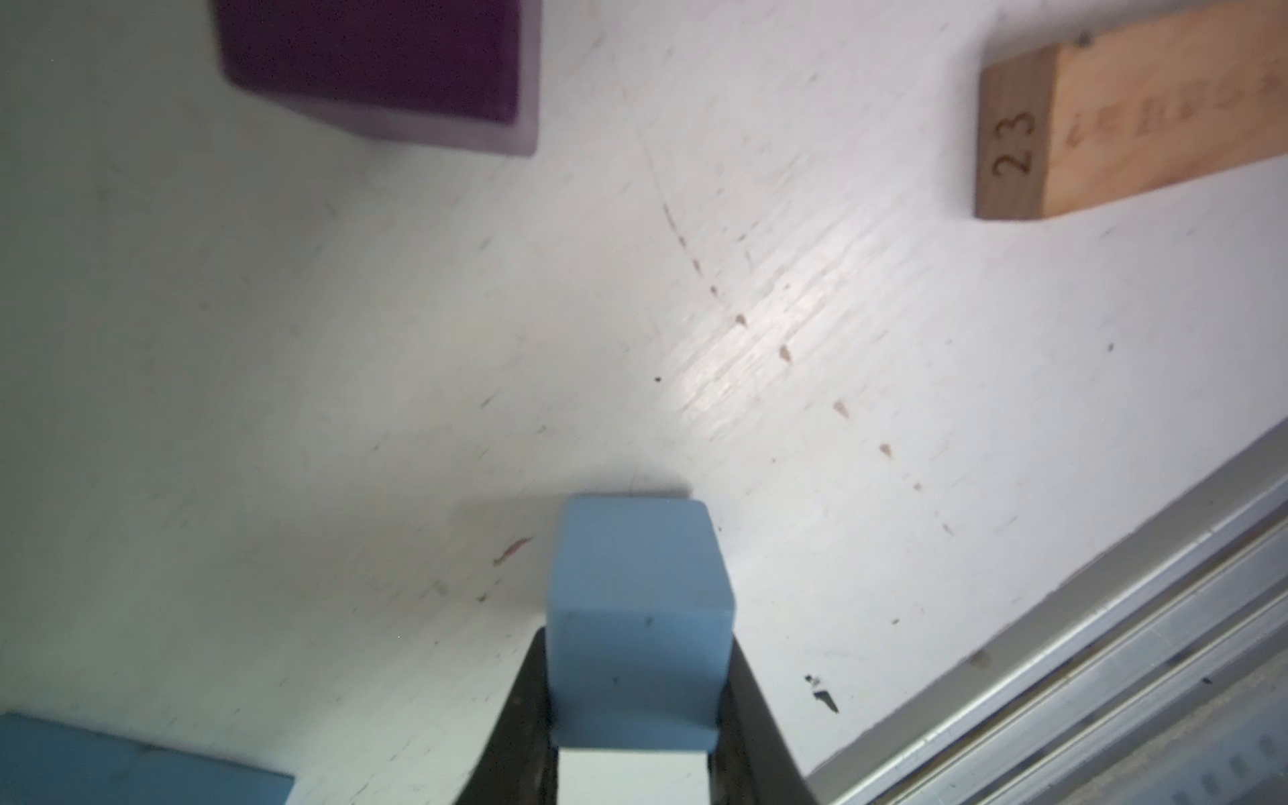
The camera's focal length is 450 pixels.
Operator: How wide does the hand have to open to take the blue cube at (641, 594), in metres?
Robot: 0.029m, roughly.
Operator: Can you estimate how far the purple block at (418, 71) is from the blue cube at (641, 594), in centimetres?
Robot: 7.1cm
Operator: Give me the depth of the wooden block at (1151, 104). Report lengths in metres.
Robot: It's 0.073m away.
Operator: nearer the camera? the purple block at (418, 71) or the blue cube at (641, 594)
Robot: That's the purple block.
